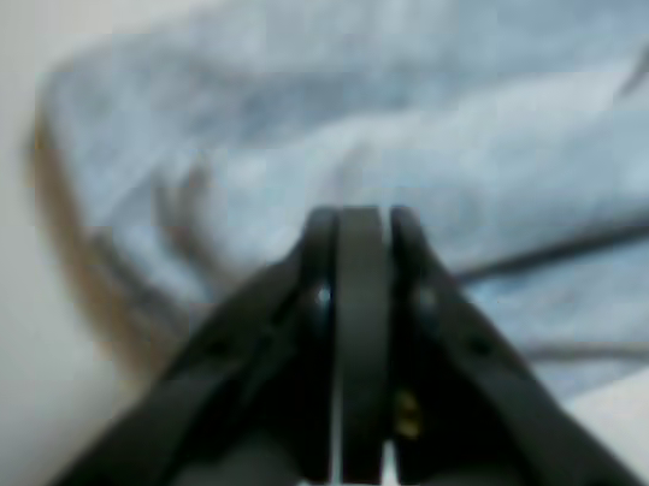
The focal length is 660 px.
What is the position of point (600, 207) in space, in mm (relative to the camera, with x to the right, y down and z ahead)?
(68, -9, 159)

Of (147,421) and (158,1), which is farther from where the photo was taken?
(158,1)

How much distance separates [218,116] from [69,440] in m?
0.11

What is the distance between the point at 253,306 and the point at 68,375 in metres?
0.13

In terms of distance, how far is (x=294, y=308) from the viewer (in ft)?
0.32

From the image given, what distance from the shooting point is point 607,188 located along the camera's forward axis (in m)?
0.16

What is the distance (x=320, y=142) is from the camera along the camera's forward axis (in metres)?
0.18

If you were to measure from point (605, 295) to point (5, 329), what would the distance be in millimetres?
179

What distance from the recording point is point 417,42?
17.8cm

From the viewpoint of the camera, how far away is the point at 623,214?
0.16m

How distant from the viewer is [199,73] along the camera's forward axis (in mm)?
191

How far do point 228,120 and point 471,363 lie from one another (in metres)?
0.13

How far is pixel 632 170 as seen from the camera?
0.16m

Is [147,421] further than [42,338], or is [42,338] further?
[42,338]

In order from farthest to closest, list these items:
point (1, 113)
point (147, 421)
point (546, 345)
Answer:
point (1, 113)
point (546, 345)
point (147, 421)

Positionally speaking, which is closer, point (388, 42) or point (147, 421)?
point (147, 421)

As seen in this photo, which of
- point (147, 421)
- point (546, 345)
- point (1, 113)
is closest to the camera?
point (147, 421)

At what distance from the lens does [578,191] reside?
15.9 cm

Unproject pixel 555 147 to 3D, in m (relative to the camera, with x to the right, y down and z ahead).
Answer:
(0.058, -0.024, 0.163)

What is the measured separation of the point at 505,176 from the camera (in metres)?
0.16

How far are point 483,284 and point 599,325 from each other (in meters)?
0.03

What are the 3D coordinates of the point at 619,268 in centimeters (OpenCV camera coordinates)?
(7.4, 0.7, 16.0)

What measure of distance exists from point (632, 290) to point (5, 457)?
0.19 meters
